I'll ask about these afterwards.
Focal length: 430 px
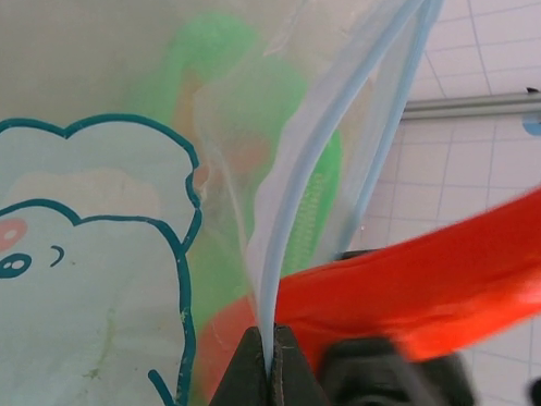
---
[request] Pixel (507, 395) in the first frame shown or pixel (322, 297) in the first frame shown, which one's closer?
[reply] pixel (322, 297) in the first frame shown
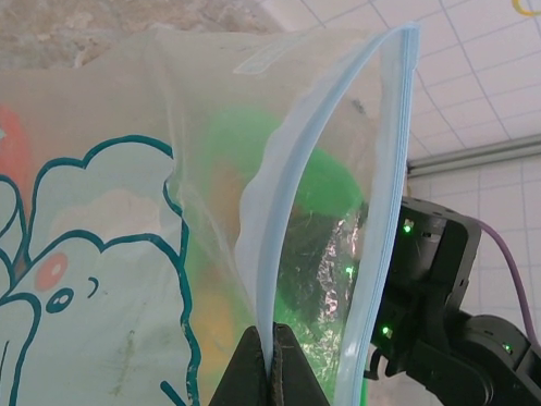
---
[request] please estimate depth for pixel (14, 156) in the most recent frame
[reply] 291 millimeters
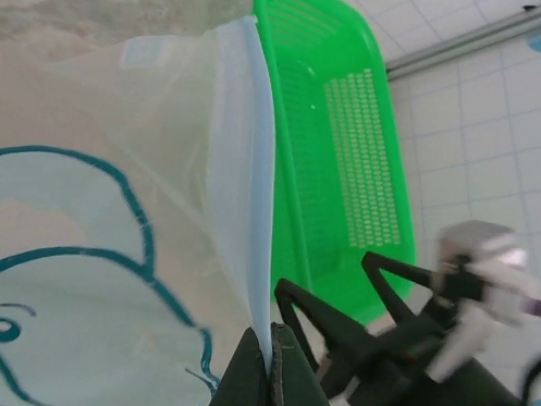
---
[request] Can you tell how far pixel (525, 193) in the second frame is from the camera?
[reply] 803 millimeters
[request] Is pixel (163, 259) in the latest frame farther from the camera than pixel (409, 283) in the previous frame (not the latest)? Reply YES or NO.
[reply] YES
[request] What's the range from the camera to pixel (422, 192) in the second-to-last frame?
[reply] 938 millimeters
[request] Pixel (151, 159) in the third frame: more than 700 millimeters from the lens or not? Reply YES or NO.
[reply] NO
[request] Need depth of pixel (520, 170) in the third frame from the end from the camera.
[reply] 767 millimeters
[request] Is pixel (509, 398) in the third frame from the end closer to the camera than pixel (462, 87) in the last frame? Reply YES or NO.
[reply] YES
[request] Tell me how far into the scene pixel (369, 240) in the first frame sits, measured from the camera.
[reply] 873 millimeters
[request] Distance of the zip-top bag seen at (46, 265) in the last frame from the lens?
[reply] 298 millimeters
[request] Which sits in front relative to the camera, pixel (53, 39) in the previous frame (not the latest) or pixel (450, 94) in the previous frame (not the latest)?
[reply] pixel (53, 39) in the previous frame (not the latest)
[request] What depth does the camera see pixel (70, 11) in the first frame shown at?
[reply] 326 millimeters
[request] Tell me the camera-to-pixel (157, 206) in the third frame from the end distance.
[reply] 306 millimeters
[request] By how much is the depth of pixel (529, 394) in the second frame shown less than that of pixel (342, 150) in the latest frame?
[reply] 342 millimeters
